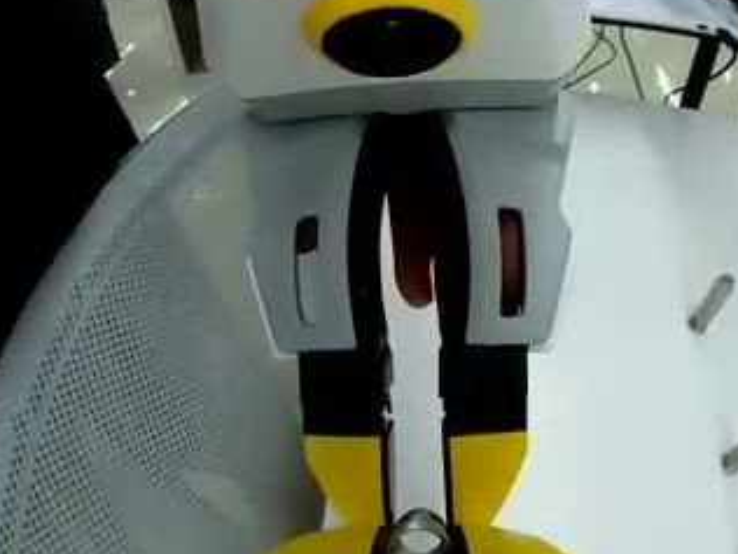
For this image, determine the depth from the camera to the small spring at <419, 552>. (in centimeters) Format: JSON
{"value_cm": 10.9}

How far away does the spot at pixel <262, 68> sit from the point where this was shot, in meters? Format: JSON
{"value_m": 0.087}

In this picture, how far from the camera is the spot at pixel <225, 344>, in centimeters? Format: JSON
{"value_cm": 30.3}

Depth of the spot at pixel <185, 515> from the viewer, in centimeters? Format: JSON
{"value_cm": 25.2}

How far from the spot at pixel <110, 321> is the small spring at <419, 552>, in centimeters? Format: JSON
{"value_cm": 19.2}

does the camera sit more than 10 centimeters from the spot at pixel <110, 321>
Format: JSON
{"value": true}

